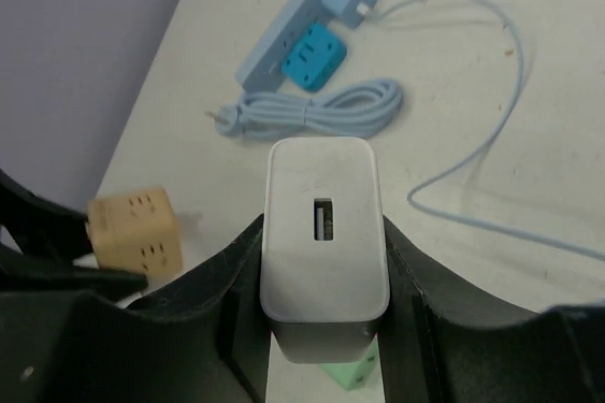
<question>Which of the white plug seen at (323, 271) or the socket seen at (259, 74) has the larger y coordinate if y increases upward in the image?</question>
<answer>the socket</answer>
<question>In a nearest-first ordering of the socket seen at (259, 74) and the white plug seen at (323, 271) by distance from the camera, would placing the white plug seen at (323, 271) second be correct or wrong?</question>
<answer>wrong</answer>
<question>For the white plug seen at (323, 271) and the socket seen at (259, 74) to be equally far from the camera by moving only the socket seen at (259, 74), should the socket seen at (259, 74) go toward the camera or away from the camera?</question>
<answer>toward the camera</answer>
